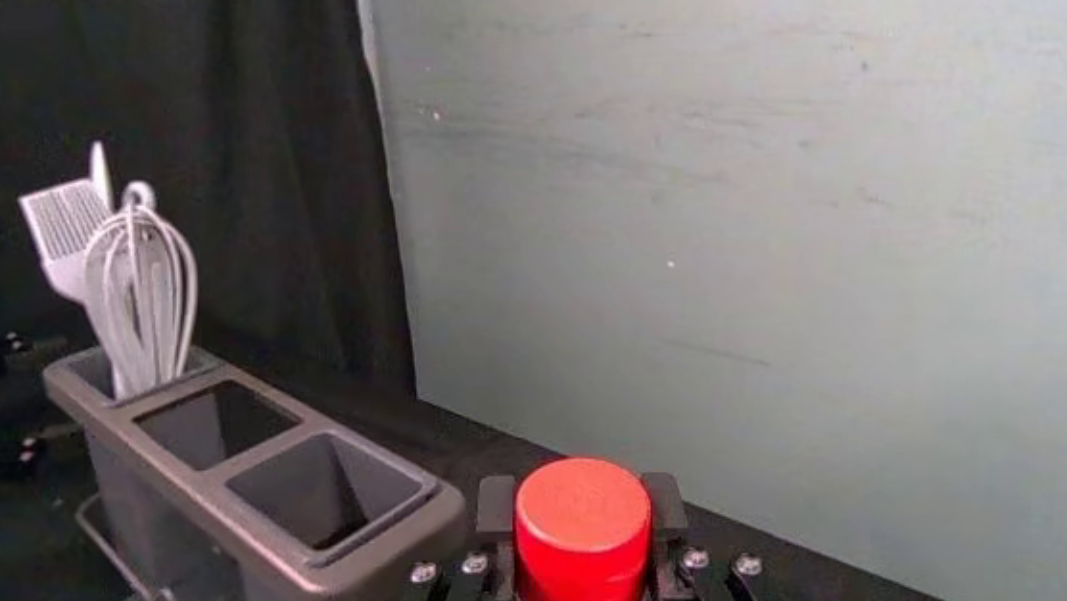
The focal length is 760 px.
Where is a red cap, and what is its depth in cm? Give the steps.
Position in the image: (582, 542)
Edges: (515, 545), (651, 545)
Apparent size = 651 − 515 = 136 px
Physical size ≈ 2.4 cm
Depth = focal length × physical size ÷ apparent size = 760 × 2.4 ÷ 136 = 13.4 cm
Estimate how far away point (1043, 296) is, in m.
0.600
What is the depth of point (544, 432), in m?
0.992
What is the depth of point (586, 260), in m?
0.870
